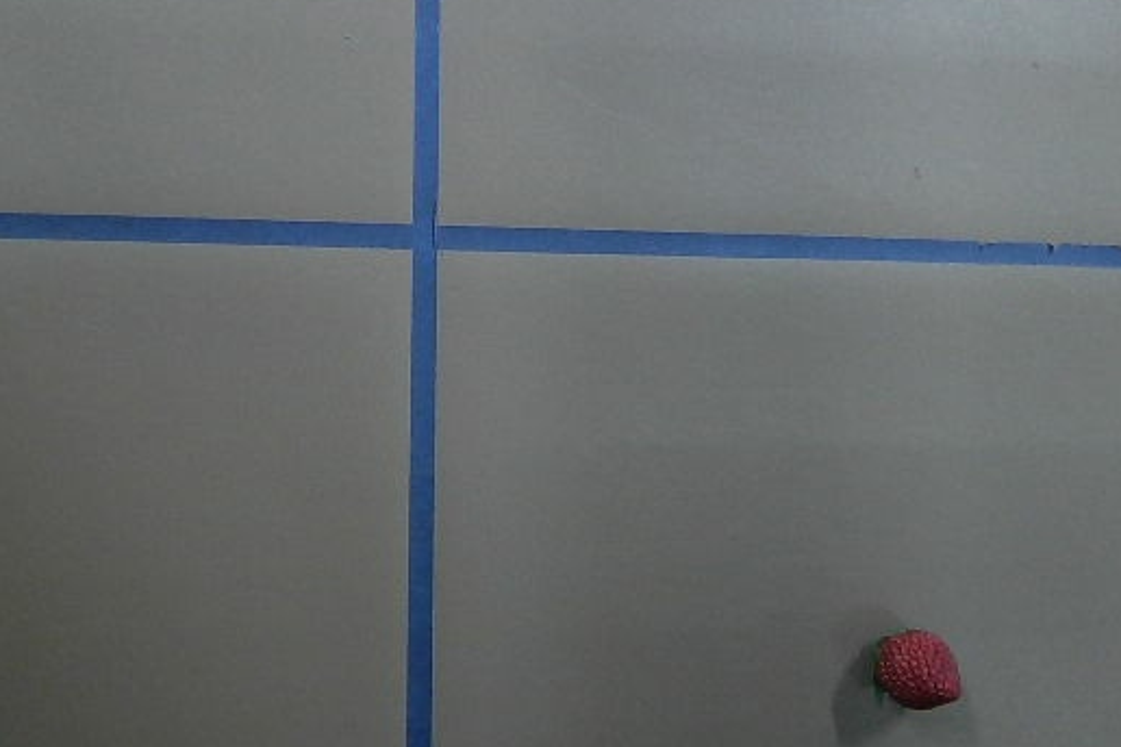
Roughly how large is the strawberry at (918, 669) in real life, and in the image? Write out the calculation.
True span ≈ 3.0 cm
Opposite edges: (874, 669), (956, 669)
Span in pixels = 956 − 874 = 82 px
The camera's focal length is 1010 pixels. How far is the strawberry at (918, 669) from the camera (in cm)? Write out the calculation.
Distance from the camera = focal length × true span / span in pixels = 1010 × 3.0 / 82 = 37.0 cm
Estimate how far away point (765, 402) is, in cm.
41.5
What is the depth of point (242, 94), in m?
0.395
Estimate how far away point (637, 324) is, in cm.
41.0
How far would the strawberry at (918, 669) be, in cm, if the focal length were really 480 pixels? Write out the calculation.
Distance from the camera = focal length × true span / span in pixels = 480 × 3.0 / 82 = 17.6 cm
